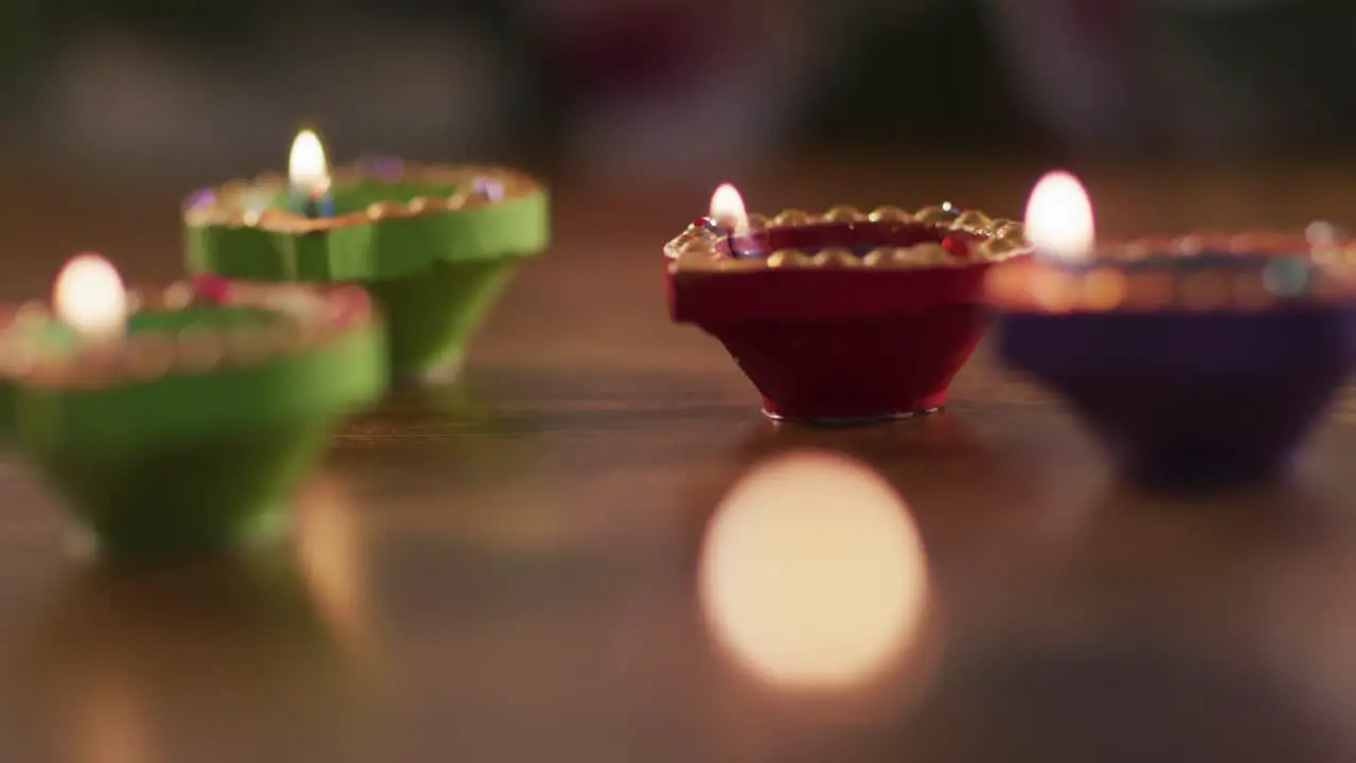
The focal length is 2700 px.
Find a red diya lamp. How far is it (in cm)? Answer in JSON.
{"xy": [841, 302], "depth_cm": 46.9}
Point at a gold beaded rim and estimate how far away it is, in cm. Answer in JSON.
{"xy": [289, 222], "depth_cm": 51.3}
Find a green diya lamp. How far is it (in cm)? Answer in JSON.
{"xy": [378, 242], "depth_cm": 51.4}
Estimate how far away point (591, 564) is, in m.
0.421
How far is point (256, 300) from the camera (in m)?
0.451
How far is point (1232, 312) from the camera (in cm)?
42.2
